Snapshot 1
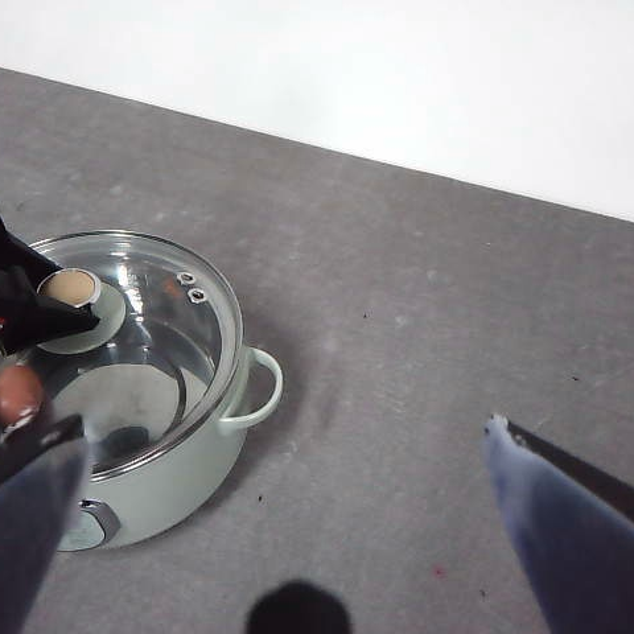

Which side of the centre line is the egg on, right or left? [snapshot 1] left
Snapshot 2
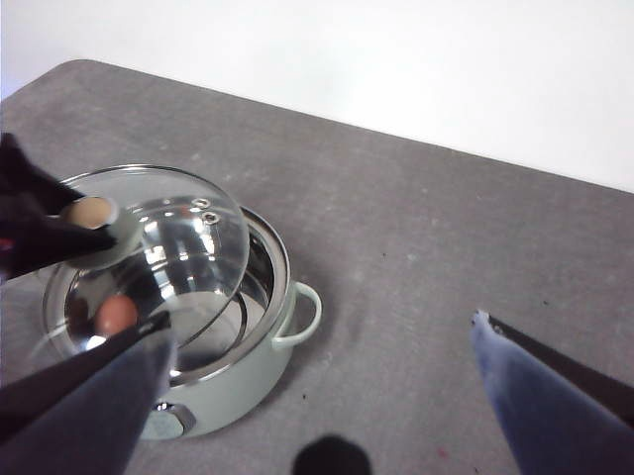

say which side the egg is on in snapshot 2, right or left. left
